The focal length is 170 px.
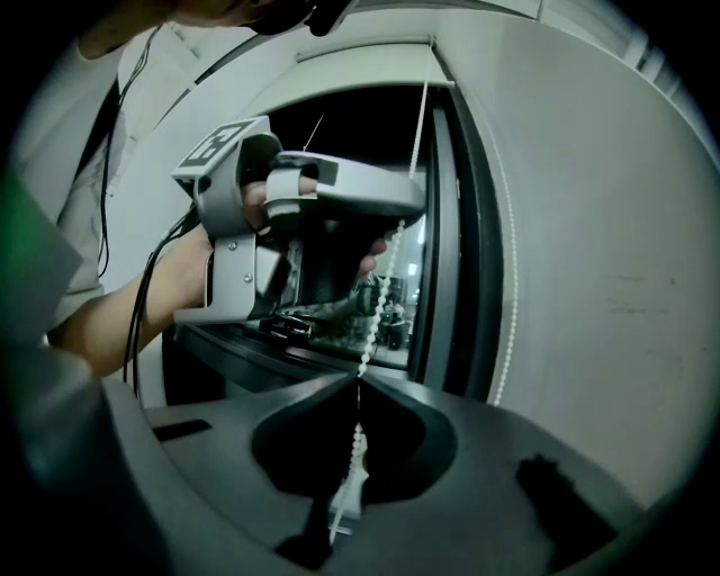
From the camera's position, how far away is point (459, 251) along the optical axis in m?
0.24

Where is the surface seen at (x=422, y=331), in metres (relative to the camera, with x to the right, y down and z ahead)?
(0.102, 0.073, 0.272)

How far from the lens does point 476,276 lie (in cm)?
20.1

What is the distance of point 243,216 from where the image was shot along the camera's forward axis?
0.312 ft

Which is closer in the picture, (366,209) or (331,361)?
(366,209)

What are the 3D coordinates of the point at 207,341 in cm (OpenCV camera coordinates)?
(-37.4, 13.0, 31.9)

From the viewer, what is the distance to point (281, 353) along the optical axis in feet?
0.97

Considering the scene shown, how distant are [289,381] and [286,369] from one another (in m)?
0.03

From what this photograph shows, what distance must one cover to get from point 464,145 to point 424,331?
0.35 meters

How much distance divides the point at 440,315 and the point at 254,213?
248mm

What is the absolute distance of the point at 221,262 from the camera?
100mm

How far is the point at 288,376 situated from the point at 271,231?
0.825 ft

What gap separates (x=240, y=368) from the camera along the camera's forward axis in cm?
29.2

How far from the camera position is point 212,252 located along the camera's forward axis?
0.328 feet

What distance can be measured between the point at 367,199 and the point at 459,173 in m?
0.28

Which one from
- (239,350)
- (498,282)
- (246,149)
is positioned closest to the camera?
(246,149)

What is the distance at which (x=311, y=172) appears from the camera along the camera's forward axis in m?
0.11

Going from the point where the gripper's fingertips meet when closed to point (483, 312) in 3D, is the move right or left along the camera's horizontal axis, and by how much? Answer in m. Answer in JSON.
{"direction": "right", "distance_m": 0.158}

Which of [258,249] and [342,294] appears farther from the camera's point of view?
[342,294]

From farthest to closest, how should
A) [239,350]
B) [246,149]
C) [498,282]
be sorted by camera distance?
1. [239,350]
2. [498,282]
3. [246,149]

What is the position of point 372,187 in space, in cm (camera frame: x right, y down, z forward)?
(0.8, -7.2, 11.0)

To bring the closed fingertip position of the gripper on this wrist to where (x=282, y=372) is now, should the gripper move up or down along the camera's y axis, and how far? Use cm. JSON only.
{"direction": "down", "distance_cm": 9.6}

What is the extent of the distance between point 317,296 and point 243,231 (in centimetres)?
7.7

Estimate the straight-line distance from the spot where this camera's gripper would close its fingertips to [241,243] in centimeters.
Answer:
11.4

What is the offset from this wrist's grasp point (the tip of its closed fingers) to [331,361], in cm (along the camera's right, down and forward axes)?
(-4.9, 8.3, 19.1)

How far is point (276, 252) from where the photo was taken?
0.11 m

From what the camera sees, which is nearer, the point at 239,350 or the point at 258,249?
the point at 258,249
